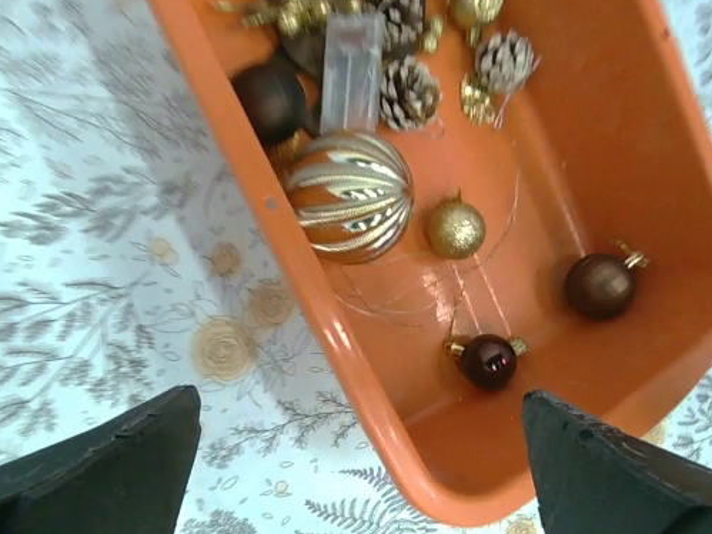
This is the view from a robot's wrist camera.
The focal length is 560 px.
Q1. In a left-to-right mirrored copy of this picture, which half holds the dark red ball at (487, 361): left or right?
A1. Left

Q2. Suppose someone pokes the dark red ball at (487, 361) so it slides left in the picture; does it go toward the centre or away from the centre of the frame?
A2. Toward the centre

